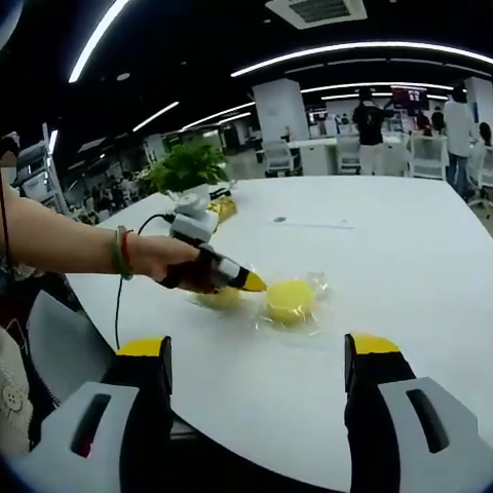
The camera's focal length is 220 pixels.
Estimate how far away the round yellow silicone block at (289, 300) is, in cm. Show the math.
Physical size: about 7.6 cm
Edge pixels: (289, 280), (289, 325)
Size in the image = 325 - 280 = 45 px
Depth = focal length * physical size / size in the image = 220 * 7.6 / 45 = 37.2 cm
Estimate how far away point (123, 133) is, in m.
4.47
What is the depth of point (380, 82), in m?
3.80
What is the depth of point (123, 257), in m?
0.25
